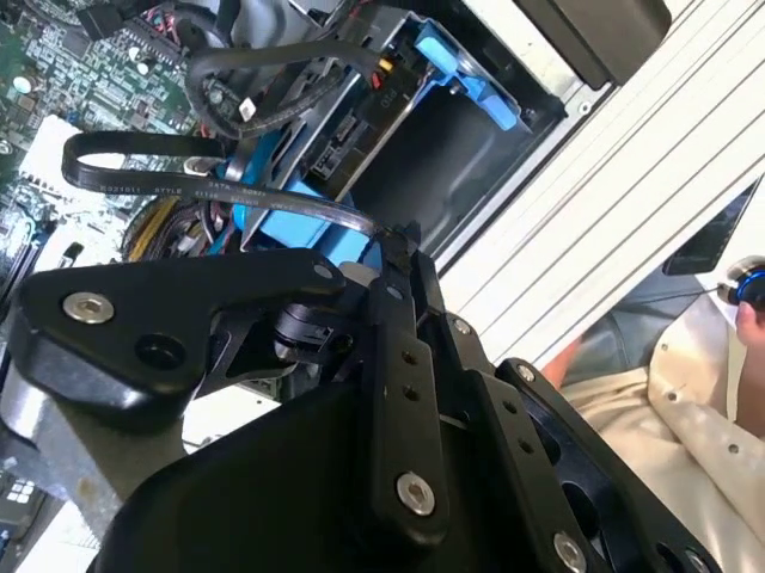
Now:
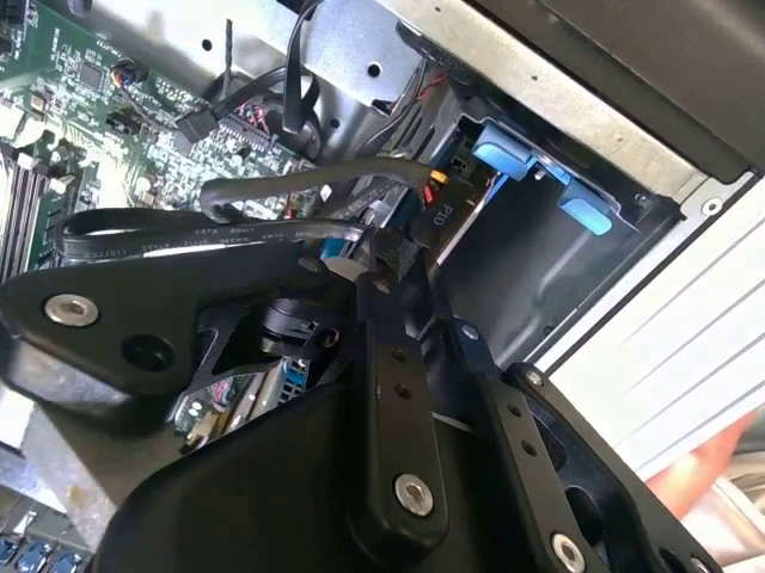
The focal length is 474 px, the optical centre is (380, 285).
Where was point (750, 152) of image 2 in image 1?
[610, 65]
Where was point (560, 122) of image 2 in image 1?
[490, 21]
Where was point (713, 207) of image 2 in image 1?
[585, 108]
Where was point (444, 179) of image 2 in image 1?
[390, 68]
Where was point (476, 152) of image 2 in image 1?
[418, 45]
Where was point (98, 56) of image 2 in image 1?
out of view
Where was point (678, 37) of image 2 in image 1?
out of view
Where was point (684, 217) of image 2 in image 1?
[566, 115]
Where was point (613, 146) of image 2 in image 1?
[525, 49]
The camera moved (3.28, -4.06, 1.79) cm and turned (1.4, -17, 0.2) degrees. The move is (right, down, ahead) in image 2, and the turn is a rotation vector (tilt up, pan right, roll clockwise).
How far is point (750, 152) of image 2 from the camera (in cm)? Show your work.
Same point in image 1: (610, 65)
Lens distortion: small
With the camera's turn undone = (610, 65) rotated by (-1.4, 17, -0.2) degrees = (814, 30)
Shift in y = 30 − 152 = -122 px
Pixels from centre = 30 − 285 = -255 px
Depth = (focal length × move down − pixels from centre × move ahead) / shift = (474 × (-4.06) − (-255) × 1.79) / (-122) = (-1924.44 − (-456.45)) / (-122) = -1467.99 / (-122) = 12.0 cm
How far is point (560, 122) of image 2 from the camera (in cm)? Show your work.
Same point in image 1: (490, 21)
Lens distortion: small
With the camera's turn undone = (490, 21) rotated by (-1.4, 17, -0.2) degrees = (650, 4)
Shift in y = 4 − 122 = -118 px
Pixels from centre = 4 − 285 = -281 px
Depth = (focal length × move down − pixels from centre × move ahead) / shift = (474 × (-4.06) − (-281) × 1.79) / (-118) = (-1924.44 − (-502.99)) / (-118) = -1421.45 / (-118) = 12.0 cm
